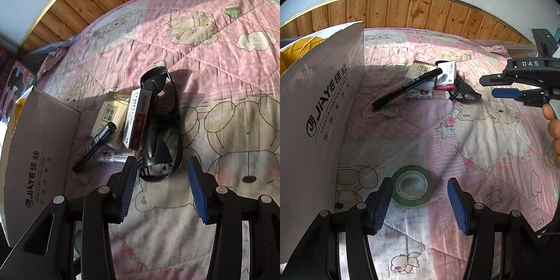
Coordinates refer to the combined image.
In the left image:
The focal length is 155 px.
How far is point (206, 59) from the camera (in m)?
0.200
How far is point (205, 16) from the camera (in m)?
0.238
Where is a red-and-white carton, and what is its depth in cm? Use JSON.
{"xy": [138, 120], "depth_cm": 16.9}
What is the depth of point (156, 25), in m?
0.292
